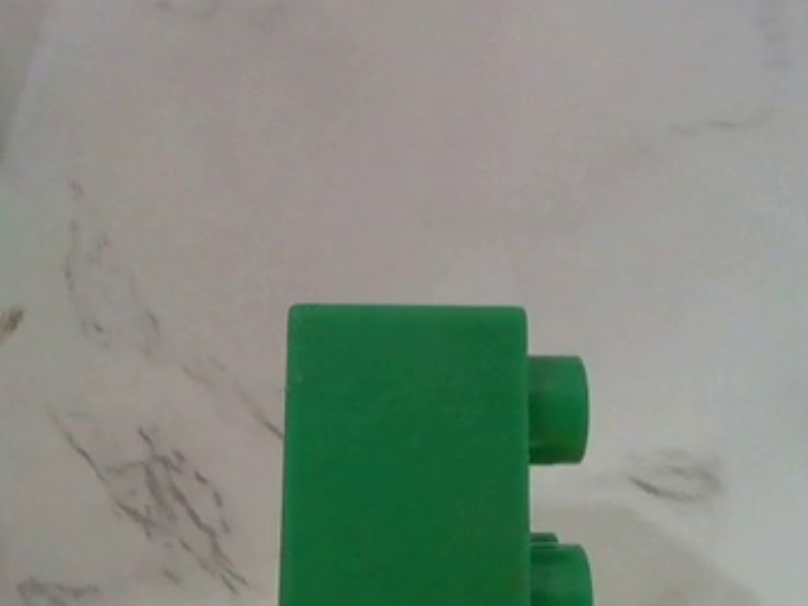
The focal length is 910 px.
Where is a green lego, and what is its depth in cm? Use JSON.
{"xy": [421, 407], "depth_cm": 6.9}
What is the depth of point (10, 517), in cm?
15.0
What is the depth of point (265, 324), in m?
0.15
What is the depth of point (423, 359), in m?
0.07
